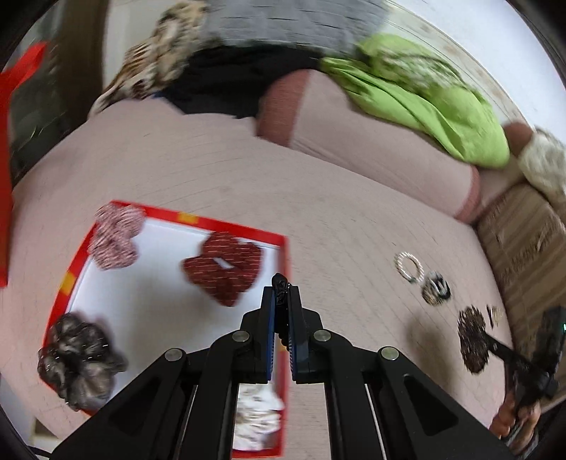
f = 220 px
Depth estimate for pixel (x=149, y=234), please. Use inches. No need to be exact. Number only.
10
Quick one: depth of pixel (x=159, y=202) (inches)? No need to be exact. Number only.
12
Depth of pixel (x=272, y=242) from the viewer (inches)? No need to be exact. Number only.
11
